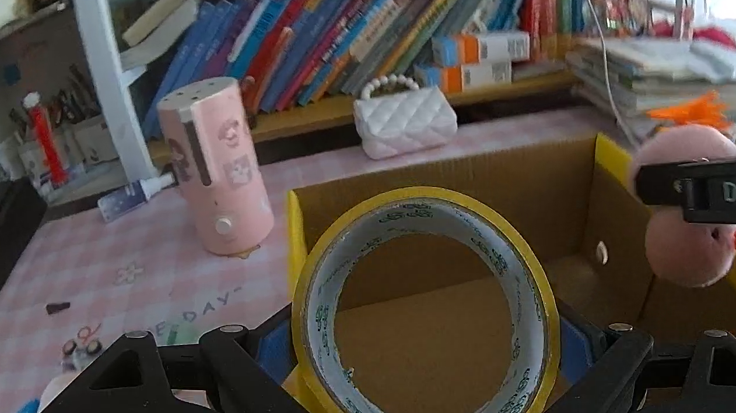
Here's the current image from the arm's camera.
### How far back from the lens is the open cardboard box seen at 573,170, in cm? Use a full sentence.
From the lens, the open cardboard box seen at 573,170 is about 33.3 cm away.

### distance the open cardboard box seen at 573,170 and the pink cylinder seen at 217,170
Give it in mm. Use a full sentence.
A straight line from the open cardboard box seen at 573,170 to the pink cylinder seen at 217,170 would be 308 mm long.

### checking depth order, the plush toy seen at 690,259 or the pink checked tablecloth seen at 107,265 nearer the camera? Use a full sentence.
For the plush toy seen at 690,259 versus the pink checked tablecloth seen at 107,265, closer to the camera is the plush toy.

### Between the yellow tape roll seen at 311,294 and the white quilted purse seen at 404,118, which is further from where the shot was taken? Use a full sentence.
Out of the white quilted purse seen at 404,118 and the yellow tape roll seen at 311,294, the one further from the camera is the white quilted purse.

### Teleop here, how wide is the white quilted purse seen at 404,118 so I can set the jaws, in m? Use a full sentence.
The real-world width of the white quilted purse seen at 404,118 is close to 0.127 m.

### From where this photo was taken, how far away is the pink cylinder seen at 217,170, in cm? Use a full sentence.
In camera coordinates, the pink cylinder seen at 217,170 has a depth of 36.3 cm.

